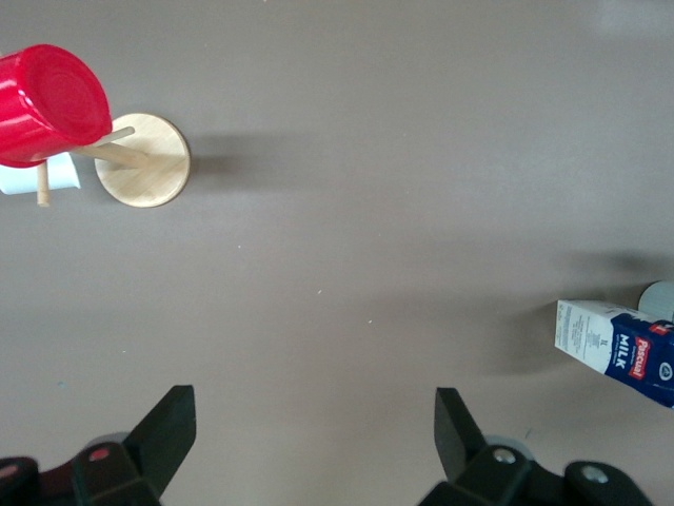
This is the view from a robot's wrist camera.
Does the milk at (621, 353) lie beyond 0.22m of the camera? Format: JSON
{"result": true}
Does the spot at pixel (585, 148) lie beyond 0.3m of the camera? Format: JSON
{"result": true}
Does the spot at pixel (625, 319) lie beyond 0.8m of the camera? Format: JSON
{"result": false}
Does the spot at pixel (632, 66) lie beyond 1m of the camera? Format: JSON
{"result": false}
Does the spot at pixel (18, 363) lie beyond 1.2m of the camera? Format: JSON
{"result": false}
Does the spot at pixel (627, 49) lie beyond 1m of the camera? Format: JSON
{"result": false}
